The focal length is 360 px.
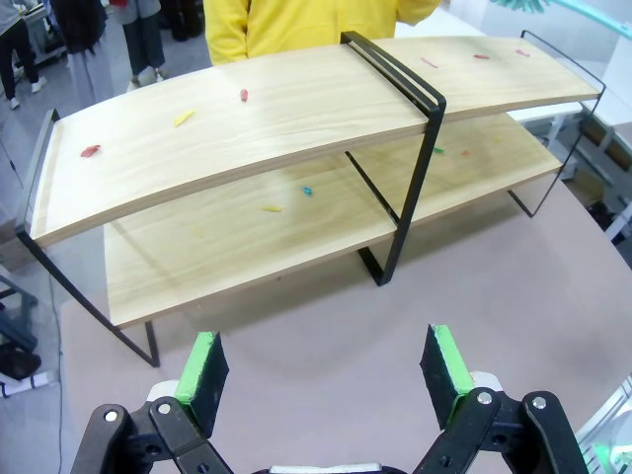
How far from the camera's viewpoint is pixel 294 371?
525 millimetres

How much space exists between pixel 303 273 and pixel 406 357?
228 mm

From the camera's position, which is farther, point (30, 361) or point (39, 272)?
point (39, 272)

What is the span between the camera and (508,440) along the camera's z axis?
8.2 cm

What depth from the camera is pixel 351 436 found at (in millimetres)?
467

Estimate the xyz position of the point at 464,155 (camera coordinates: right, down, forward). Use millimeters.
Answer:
(259, -151, 576)

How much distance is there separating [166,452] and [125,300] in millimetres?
389

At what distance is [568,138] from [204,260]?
2369 millimetres

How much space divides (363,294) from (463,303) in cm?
18.0

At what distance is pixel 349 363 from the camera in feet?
1.747

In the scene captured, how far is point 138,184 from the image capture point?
0.283m

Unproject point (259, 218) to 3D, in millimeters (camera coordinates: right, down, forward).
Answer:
(-79, -33, 492)

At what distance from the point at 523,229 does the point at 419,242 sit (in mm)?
256

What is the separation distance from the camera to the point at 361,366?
53.0cm

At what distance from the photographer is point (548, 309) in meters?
0.579

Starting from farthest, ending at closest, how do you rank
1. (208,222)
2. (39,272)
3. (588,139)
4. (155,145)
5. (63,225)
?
1. (588,139)
2. (39,272)
3. (208,222)
4. (155,145)
5. (63,225)

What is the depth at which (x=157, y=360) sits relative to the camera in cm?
52.4

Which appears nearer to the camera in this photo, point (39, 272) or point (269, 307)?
point (269, 307)

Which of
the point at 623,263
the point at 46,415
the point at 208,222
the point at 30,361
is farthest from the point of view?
the point at 30,361

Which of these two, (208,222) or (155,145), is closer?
(155,145)

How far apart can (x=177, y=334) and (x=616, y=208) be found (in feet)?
7.472

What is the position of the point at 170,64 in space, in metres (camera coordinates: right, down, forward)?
(-1.251, -1.528, 2.649)

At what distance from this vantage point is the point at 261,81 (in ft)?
1.232
